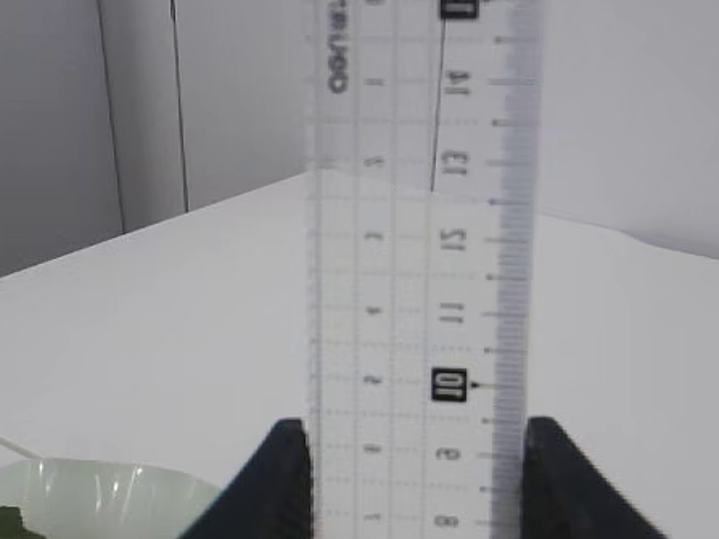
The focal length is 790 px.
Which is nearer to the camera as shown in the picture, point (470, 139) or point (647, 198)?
point (470, 139)

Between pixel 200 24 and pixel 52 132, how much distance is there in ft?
0.867

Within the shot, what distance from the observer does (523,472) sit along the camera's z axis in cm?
10.6

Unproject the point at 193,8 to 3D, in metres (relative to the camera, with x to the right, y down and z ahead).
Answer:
(-0.210, -0.332, 1.033)

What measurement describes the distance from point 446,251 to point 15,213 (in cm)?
111.3

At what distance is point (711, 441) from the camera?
1.578 feet

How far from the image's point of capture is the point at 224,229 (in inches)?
32.49

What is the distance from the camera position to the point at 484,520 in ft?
0.374

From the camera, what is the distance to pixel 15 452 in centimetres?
48.1

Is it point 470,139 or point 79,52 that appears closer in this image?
point 470,139

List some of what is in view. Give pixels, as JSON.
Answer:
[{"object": "clear ruler", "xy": [423, 209]}]

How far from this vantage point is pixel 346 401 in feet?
0.374

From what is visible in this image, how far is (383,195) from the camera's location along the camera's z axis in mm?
108

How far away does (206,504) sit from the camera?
0.380 m

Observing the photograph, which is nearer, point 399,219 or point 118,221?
point 399,219

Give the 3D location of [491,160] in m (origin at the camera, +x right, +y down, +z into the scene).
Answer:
(0.018, -0.015, 0.106)

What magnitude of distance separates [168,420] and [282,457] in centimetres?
42.7
